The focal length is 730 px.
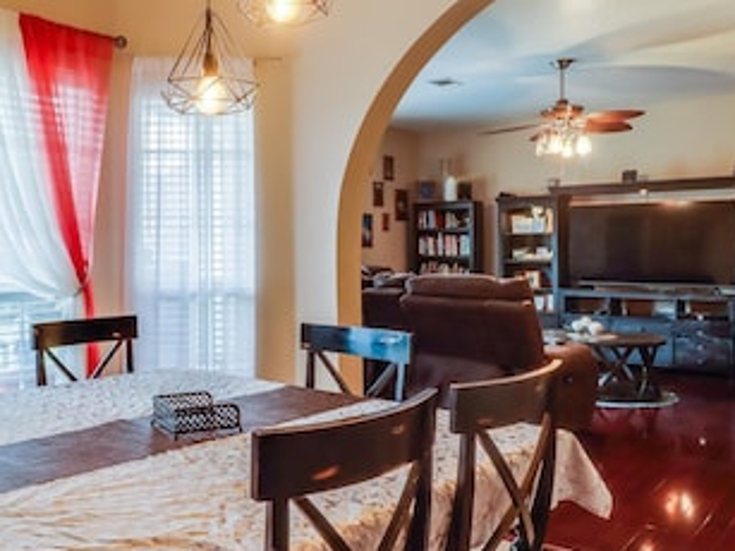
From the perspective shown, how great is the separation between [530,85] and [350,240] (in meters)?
4.12

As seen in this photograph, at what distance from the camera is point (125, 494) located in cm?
141

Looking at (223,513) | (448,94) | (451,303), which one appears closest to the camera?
(223,513)

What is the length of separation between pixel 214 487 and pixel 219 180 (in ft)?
7.30

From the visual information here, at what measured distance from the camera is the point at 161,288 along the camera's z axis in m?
3.42

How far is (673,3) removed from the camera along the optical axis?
499cm

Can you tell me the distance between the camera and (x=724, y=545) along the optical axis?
344cm

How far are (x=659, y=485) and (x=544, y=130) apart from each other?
2.88 m

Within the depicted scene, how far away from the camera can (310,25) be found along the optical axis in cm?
349

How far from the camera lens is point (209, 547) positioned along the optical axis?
119 cm

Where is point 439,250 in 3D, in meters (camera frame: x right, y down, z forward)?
(0.78, -0.31, 9.13)

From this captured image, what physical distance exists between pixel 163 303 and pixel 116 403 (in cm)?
135

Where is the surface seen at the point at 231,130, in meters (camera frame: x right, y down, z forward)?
(-0.67, -0.71, 3.48)

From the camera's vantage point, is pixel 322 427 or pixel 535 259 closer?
pixel 322 427

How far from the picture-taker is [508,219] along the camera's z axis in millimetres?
8754

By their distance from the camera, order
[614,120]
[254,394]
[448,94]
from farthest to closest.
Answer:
[448,94], [614,120], [254,394]

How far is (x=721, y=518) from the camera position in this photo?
3764 mm

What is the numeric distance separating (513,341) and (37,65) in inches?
122

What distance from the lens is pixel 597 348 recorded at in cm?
661

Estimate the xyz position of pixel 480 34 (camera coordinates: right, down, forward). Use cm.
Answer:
(73, -167, 529)

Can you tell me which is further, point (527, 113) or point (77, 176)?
point (527, 113)

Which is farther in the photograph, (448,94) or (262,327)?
(448,94)

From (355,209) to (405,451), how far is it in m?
2.36
